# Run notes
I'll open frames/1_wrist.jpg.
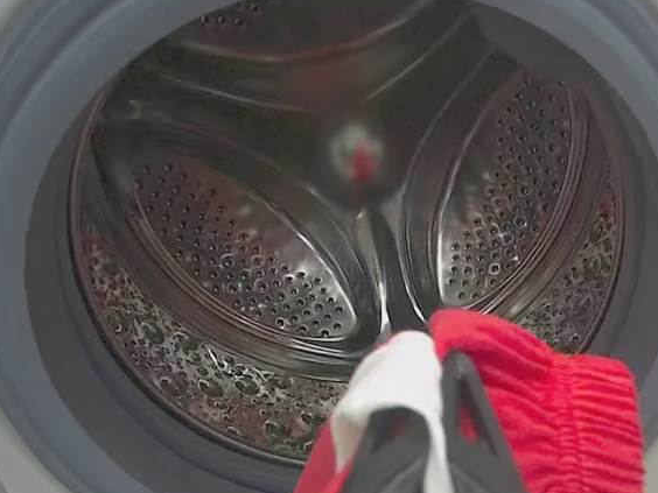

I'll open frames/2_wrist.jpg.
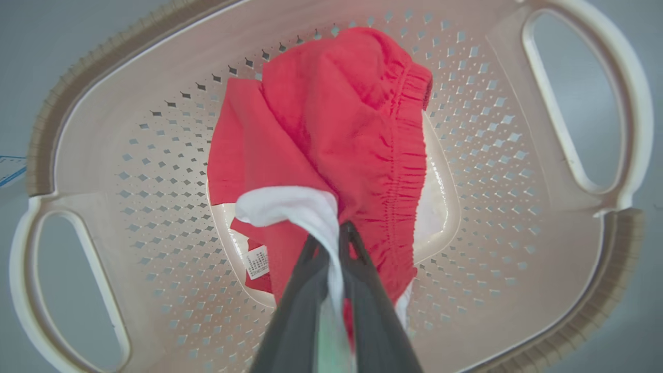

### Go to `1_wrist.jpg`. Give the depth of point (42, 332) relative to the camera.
~24.0 centimeters

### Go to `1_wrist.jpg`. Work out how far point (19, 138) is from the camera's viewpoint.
~20.4 centimeters

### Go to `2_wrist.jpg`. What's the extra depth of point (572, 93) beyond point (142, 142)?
~9.1 centimeters

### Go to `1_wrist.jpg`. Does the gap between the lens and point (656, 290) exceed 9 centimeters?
Yes

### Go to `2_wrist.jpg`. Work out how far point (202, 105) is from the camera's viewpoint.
~17.9 centimeters

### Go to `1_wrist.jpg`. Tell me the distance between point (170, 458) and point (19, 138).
~16.3 centimeters

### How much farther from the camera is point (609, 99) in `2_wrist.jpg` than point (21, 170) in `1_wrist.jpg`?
6.9 centimeters

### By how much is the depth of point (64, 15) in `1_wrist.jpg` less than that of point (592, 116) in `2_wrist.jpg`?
8.7 centimeters

